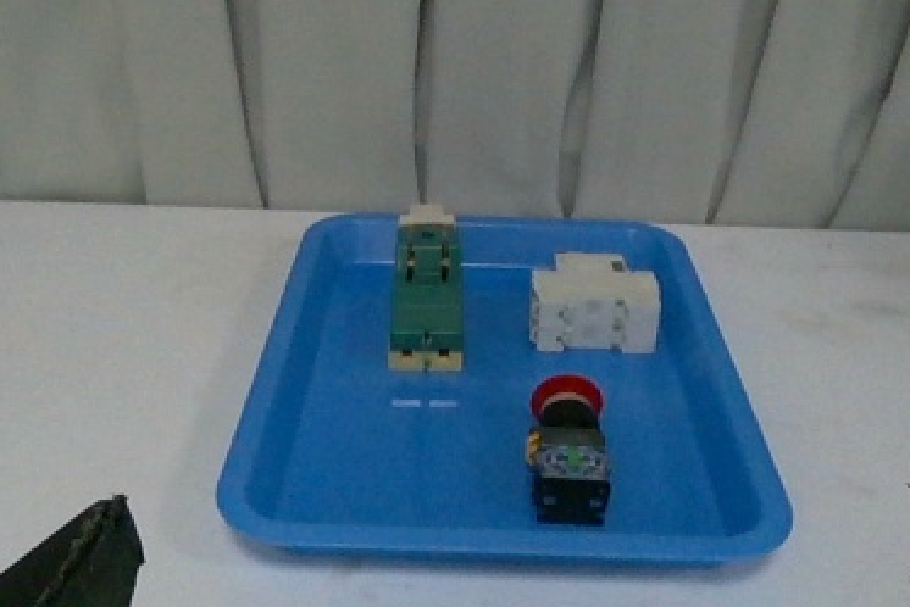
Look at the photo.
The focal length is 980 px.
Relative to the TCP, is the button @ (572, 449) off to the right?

yes

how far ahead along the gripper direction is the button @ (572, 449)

11 in

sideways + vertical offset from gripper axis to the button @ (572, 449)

2 in to the right, 9 in down

